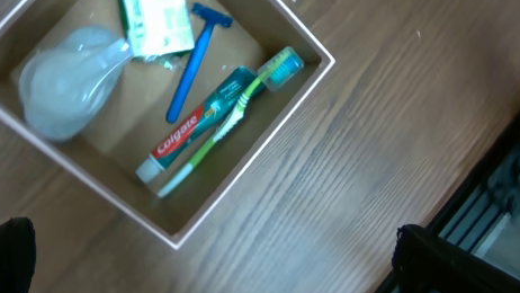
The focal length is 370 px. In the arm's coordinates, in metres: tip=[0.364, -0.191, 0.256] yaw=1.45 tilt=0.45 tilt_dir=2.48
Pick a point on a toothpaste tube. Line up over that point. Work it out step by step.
Toothpaste tube: pixel (212, 111)
Where the gripper would land: (150, 122)
Error right in the picture: about 0.055 m
Error up in the picture: about 0.012 m
Picture right, in the arm's axes = (cos(yaw), sin(yaw)) = (cos(1.45), sin(1.45)) = (0.121, 0.993)
Picture up, in the arm's axes = (-sin(yaw), cos(yaw)) = (-0.993, 0.121)
Move = error right * picture right + error up * picture up = 0.055 * (0.121, 0.993) + 0.012 * (-0.993, 0.121) = (-0.005, 0.056) m
New position = tip + move = (0.364, -0.191) + (-0.005, 0.056) = (0.359, -0.135) m
Distance to move = sqrt((-0.005)^2 + 0.056^2) = 0.056 m
Lined up already (within 0.02 m)? 0.056 >= 0.02, so no
